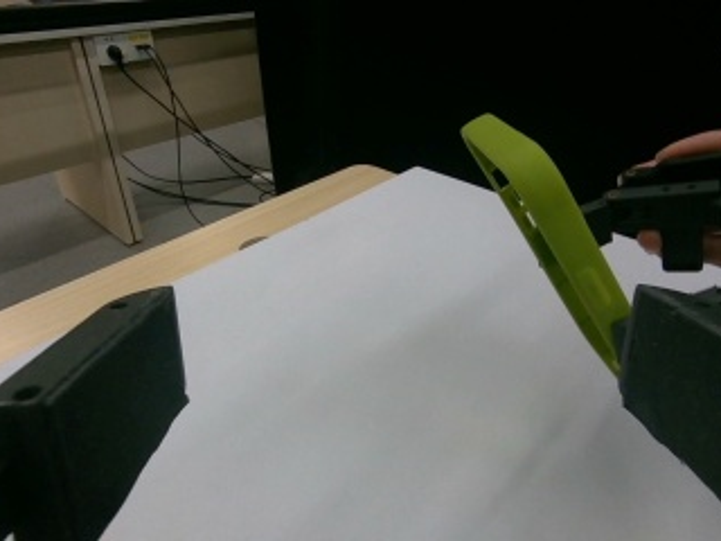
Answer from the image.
how far away is the green phone case @ (548, 237) from the camera in this shot
Roughly is fine. Spell it out.
one hundred sixty millimetres
How far does the camera sit from the spot at pixel (181, 312)? Roughly is fine. Spell it out.
three hundred ninety-two millimetres
What's the z-distance of the spot at pixel (465, 197) from the camera? Roughly is fine. Spell it out.
five hundred seventy-two millimetres
What distance is the spot at pixel (494, 215) from the camera at? Roughly is fine. Spell it out.
five hundred thirty-four millimetres
Based on this photo, what's the distance between the spot at pixel (528, 388) and the green phone case @ (548, 237)? Roughly is fine. Spell it out.
two hundred one millimetres
How far into the scene is the spot at pixel (190, 86), counting from the camera? Roughly is fine. Spell it out.
one thousand six hundred twenty-seven millimetres
